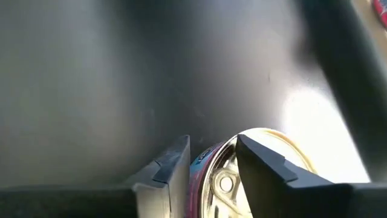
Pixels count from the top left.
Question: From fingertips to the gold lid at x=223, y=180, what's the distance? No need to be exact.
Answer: Approximately 2 centimeters.

